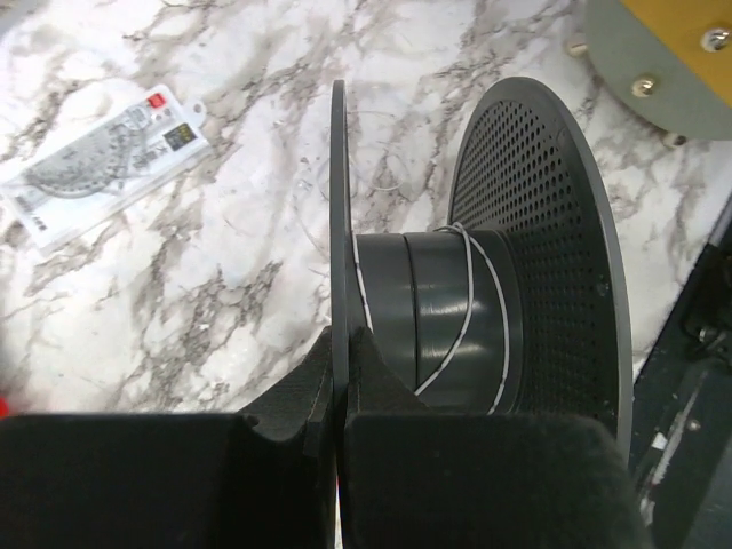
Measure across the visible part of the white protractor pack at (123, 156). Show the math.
Real size ≈ 19.1 cm
Opposite edges: (21, 220), (204, 107)
Size in pixels = √((204 − 21)² + (220 − 107)²) = 215 px
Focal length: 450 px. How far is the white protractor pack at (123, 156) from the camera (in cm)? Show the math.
Distance from the camera = focal length × real size ÷ size in pixels = 450 × 19.1 ÷ 215 = 40.0 cm
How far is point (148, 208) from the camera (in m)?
0.41
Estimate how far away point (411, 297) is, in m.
0.16
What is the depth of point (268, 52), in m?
0.45
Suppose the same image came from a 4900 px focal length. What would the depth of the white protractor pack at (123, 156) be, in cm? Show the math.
Distance from the camera = focal length × real size ÷ size in pixels = 4900 × 19.1 ÷ 215 = 435.3 cm
